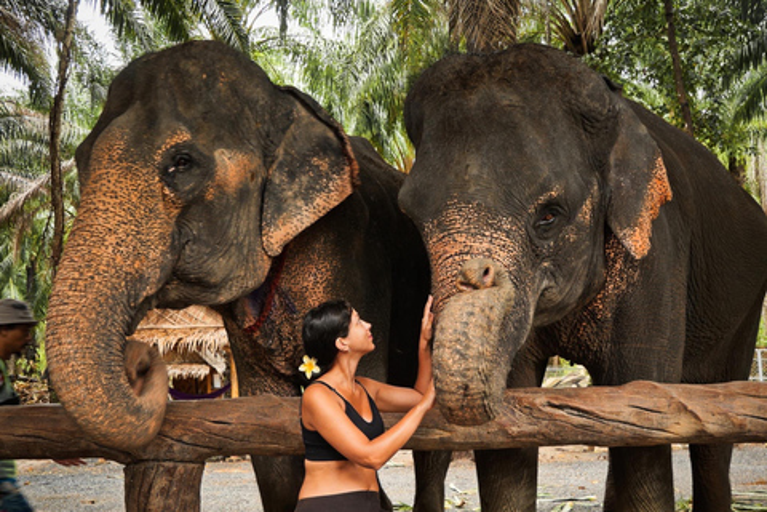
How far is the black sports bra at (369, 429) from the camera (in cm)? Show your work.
Opposite edges: (300, 422), (383, 422)
Real size ≈ 26.8 cm
Apparent size = 383 − 300 = 83 px
Focal length ≈ 960 px
Distance = focal length × real size / apparent size = 960 × 26.8 / 83 = 310.0 cm
